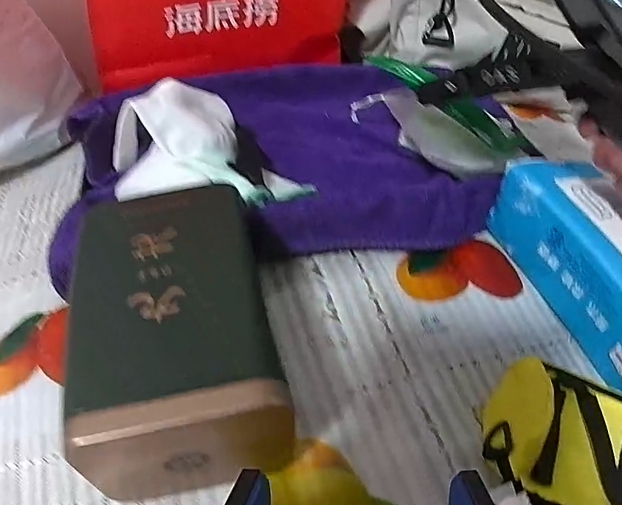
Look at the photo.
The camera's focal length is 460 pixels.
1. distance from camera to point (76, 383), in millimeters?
132 mm.
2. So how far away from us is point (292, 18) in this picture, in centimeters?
37.6 cm.
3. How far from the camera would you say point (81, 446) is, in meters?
0.118 m.
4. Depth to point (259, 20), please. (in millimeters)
368 mm.
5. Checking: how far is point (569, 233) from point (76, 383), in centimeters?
24.3 cm.
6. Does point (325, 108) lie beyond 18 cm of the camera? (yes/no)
Yes.
